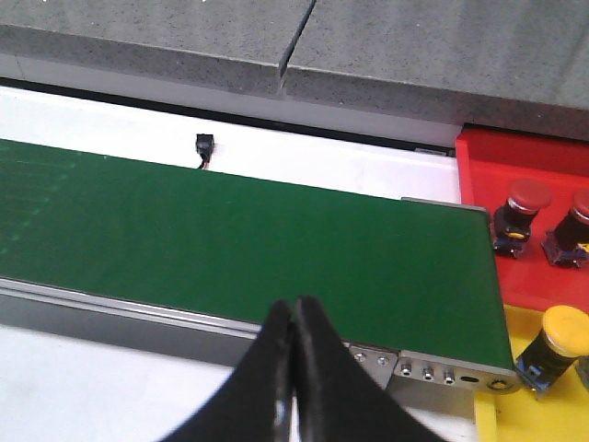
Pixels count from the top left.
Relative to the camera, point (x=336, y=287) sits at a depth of 338 mm.
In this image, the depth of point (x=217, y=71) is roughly 540 mm.
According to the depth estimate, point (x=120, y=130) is 576 mm from the camera.
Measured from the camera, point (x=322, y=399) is 71 mm away.
